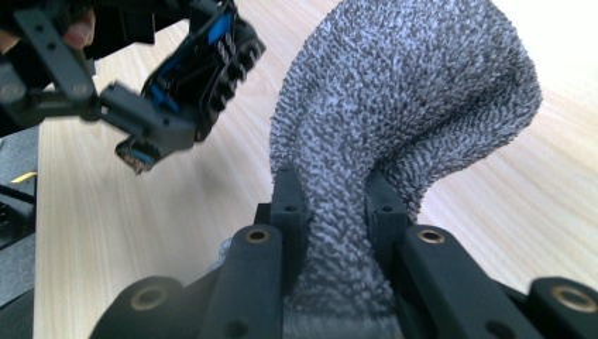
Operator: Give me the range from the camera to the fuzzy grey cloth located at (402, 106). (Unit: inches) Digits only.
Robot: 3.3
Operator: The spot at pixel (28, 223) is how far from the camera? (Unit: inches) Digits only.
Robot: 46.8
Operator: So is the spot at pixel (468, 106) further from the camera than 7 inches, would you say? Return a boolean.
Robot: false
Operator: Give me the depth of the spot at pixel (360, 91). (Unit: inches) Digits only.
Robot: 3.4
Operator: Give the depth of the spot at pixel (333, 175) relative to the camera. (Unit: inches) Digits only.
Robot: 3.3
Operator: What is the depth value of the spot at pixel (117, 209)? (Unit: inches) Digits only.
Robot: 11.0
